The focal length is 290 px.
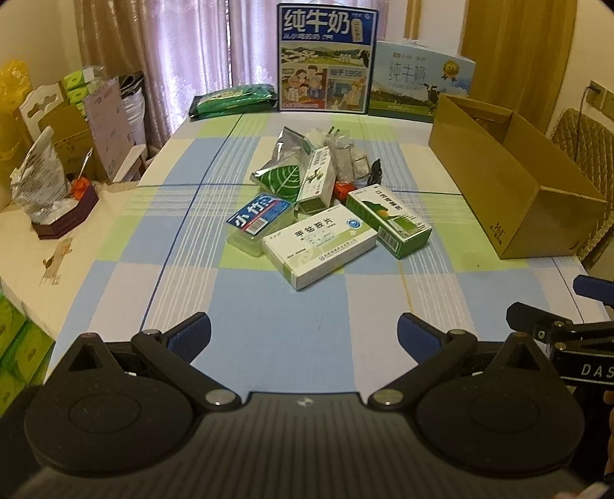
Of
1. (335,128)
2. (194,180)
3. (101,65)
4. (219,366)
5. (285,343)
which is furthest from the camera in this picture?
(101,65)

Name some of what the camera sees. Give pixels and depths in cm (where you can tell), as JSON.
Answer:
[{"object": "dark tray", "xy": [68, 219], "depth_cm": 72.2}, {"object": "leaf-print foil pouch", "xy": [279, 180], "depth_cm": 39.8}, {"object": "open cardboard box", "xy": [514, 180], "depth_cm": 30.2}, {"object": "blue-labelled clear case", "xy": [259, 217]}, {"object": "white medicine box", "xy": [321, 245], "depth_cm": 32.6}, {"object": "green packet", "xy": [234, 101], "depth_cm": 62.3}]

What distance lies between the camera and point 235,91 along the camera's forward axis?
0.636 meters

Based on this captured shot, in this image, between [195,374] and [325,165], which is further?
[325,165]

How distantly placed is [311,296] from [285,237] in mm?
75

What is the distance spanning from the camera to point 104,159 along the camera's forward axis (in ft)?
3.111

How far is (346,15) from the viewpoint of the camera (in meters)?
0.478

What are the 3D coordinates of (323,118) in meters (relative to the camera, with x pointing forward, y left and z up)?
(0.637, -0.045, 0.302)

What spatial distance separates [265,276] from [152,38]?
161.3 centimetres

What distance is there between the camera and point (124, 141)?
1.145m

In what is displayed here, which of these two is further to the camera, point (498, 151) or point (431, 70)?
point (431, 70)

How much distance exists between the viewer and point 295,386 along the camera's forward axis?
0.781 feet

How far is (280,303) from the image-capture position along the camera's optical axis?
30.0cm

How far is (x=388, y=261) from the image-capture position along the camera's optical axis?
1.130 ft

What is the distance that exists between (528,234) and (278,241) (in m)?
0.344

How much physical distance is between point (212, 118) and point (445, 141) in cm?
53.3

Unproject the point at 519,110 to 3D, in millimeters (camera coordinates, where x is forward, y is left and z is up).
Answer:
(730, -777, 486)

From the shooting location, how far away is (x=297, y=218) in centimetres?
39.9
